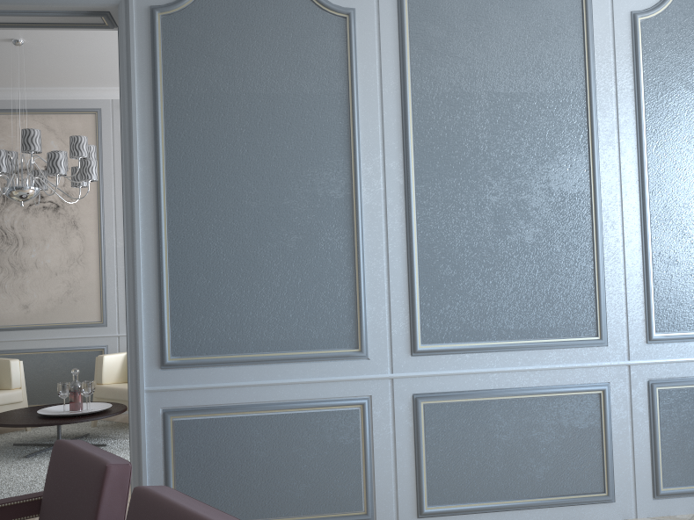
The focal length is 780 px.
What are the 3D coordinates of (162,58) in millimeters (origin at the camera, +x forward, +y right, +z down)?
(3133, -736, -806)

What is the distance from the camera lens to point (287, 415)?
124 inches

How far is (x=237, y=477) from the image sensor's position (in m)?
3.12

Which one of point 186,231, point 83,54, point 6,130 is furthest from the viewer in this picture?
point 6,130

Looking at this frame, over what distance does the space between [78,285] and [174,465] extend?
389 cm

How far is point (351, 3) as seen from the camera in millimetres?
3216

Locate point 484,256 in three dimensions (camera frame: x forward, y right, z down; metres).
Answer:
(3.24, 0.57, -0.01)

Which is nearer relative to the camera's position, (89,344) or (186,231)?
(186,231)

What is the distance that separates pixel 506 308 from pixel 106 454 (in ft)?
5.78

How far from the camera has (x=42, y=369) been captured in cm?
656

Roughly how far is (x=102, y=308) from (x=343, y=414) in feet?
13.2

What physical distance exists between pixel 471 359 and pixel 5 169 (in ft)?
10.5

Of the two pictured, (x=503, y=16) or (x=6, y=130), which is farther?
(x=6, y=130)

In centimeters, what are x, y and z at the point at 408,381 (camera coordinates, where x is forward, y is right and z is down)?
(320, 25, 50)

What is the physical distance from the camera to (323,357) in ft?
10.3

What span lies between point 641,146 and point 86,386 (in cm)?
379

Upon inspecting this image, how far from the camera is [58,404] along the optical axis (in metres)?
5.69

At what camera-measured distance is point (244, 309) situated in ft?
10.3

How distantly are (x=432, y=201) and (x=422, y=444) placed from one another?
999mm

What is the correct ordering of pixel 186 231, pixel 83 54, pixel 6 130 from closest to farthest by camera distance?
pixel 186 231
pixel 83 54
pixel 6 130

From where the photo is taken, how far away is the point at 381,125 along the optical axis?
3.22m

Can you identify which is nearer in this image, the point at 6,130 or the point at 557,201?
the point at 557,201

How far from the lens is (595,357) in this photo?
3.28 metres
